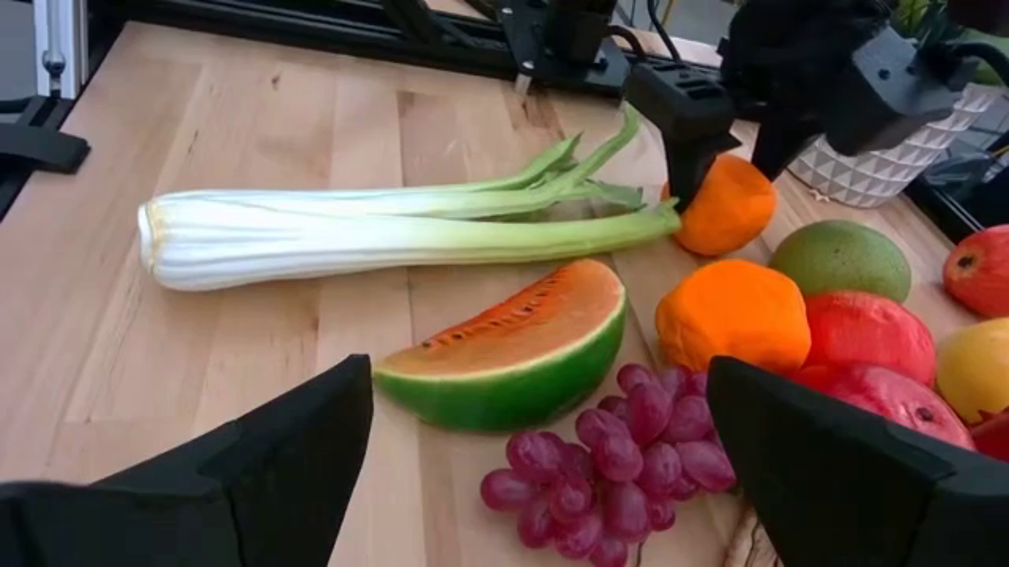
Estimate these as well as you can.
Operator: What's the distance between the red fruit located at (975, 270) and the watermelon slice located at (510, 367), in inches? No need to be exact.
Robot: ~16 in
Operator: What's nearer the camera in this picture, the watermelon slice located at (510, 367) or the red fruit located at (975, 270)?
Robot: The watermelon slice
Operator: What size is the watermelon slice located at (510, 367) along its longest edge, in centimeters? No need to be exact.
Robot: ~11 cm
